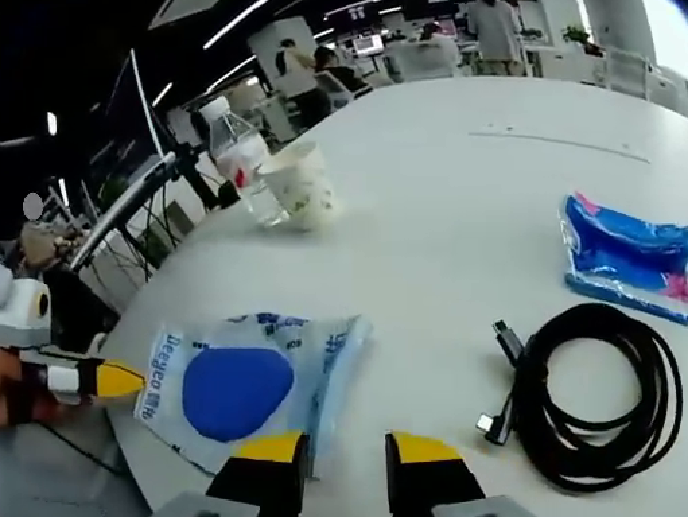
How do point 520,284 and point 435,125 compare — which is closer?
point 520,284

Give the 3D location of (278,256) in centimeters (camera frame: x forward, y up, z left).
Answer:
(29.6, 0.3, 7.0)

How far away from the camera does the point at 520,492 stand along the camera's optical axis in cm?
7.9

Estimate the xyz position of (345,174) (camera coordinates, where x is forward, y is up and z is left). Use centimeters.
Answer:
(39.2, 12.0, -0.2)

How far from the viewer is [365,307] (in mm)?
202

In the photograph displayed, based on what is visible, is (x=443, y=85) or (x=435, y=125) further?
(x=443, y=85)

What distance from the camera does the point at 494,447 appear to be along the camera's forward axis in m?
0.102

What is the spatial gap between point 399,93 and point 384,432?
0.883 metres

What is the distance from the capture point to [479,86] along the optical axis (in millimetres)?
611

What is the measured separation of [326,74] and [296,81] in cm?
59.8

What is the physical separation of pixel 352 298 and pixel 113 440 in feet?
1.028

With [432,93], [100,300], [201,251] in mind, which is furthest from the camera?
[100,300]

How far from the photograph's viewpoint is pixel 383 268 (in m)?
0.225

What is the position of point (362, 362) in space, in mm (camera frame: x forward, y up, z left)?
(169, -65, -12)

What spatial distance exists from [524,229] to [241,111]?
15.986 ft

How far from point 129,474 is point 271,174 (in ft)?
1.069

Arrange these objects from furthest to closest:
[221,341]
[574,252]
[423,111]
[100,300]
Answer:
[100,300]
[423,111]
[221,341]
[574,252]

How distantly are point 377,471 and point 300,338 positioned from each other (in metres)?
0.104

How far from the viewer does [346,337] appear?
0.557 feet

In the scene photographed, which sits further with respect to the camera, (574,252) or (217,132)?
(217,132)

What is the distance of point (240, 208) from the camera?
462 millimetres

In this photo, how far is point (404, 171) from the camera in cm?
33.7

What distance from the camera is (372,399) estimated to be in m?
0.148
